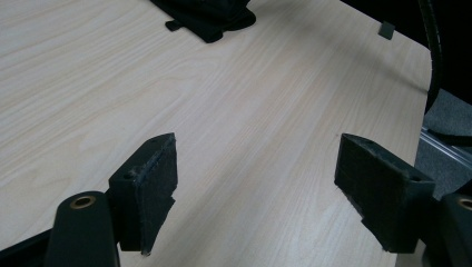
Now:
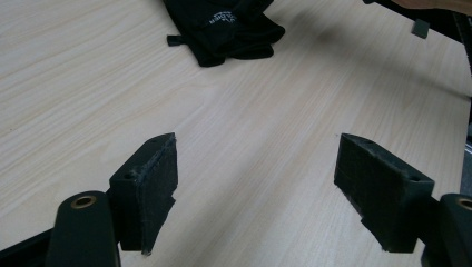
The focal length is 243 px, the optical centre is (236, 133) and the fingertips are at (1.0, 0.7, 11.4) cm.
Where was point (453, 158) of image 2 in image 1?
[408, 147]
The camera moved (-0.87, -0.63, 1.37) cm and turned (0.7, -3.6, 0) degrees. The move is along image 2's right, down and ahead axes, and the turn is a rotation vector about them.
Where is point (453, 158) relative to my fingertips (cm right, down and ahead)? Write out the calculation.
Match in image 1: (408, 147)
Lens distortion: small
With the camera's turn undone = (408, 147) rotated by (-0.7, 3.6, 0) degrees = (432, 151)
Disparity in x = 432 - 453 = -21 px
Pixels from centre = 432 - 236 = 196 px
Depth = (focal length * move right - pixels from centre * move ahead) / disparity = (243 * (-0.87) - 196 * 1.37) / (-21) = (-211.41 - 268.52) / (-21) = -479.93 / (-21) = 22.9 cm
Right of the camera: about 20.8 cm
Down from the camera: about 2.4 cm
From the fingertips = (right, down, depth) - fingertips = (20.8, 2.4, 22.9) - (1.0, 0.7, 11.4) = (19.8, 1.7, 11.5) cm
If I closed now, would that point be between the fingertips? no
